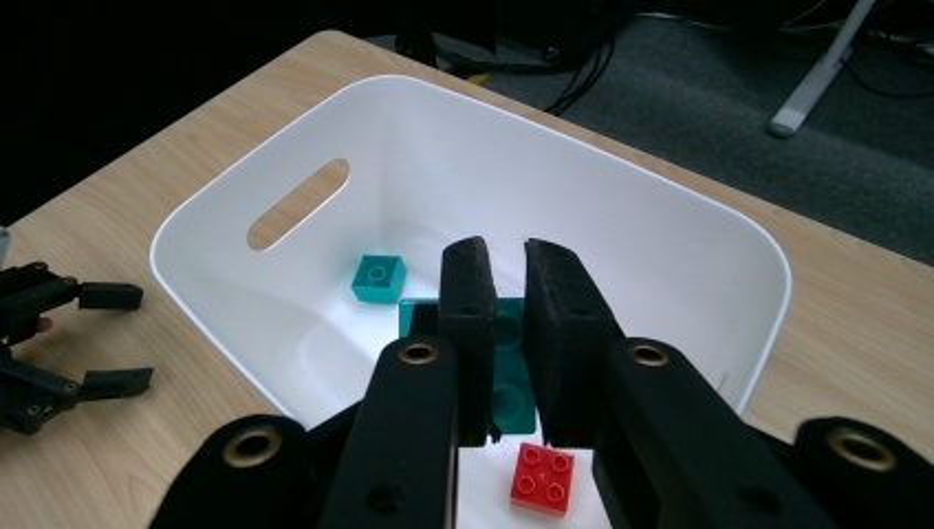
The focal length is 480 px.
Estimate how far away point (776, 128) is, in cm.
136.1
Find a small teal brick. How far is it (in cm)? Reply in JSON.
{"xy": [377, 274], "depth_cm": 36.1}
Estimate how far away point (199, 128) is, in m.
0.525
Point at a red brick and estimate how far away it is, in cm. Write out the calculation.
Pixel: (540, 474)
Edge pixels: (513, 473), (572, 485)
Span in the image = sqrt((572 - 513)^2 + (485 - 473)^2) = 60 px
Actual span: about 3.3 cm
Distance = focal length * actual span / span in the image = 480 * 3.3 / 60 = 26.4 cm
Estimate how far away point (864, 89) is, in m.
1.456
